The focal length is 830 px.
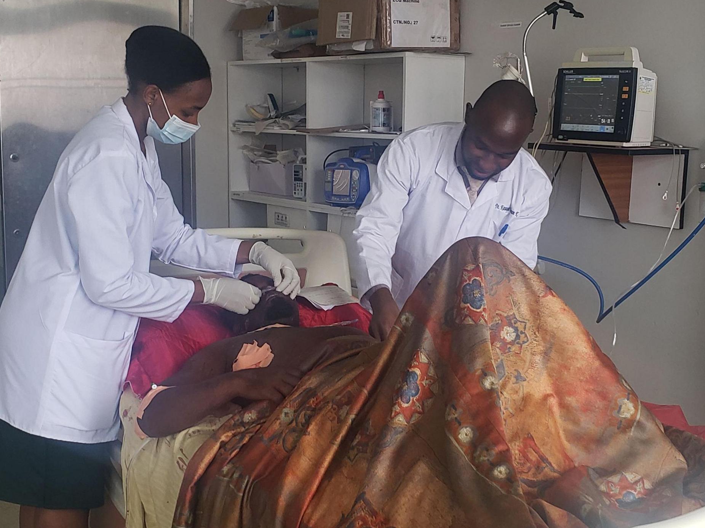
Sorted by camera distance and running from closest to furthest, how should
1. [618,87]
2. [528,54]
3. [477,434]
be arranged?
1. [477,434]
2. [618,87]
3. [528,54]

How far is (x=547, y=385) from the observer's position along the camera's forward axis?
1301mm

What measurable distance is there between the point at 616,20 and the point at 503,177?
76 cm

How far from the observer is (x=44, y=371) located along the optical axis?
1.69m

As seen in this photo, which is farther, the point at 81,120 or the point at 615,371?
the point at 81,120

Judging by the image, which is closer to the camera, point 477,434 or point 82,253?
point 477,434

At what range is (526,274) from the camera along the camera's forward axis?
1.36 meters

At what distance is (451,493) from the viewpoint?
1176 mm

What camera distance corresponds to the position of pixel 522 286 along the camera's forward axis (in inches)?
53.3

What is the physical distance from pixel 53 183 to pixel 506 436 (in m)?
1.02

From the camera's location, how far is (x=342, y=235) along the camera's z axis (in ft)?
11.2

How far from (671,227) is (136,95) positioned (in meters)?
1.61

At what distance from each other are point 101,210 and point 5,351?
385 millimetres

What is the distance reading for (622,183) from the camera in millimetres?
2610

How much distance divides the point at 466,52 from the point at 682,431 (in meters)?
2.03

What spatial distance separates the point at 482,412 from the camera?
1.20 meters

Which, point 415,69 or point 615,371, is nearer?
point 615,371

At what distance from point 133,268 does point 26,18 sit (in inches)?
85.7

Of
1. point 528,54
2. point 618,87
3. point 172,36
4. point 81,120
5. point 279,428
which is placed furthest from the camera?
point 81,120

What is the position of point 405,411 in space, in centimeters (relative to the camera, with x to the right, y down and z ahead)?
(8, 23, 126)

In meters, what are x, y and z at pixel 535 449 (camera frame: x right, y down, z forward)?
(0.28, 0.28, 1.25)

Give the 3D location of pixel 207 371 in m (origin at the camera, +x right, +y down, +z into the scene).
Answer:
(-0.31, 0.23, 1.75)

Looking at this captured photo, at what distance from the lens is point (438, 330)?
1310mm
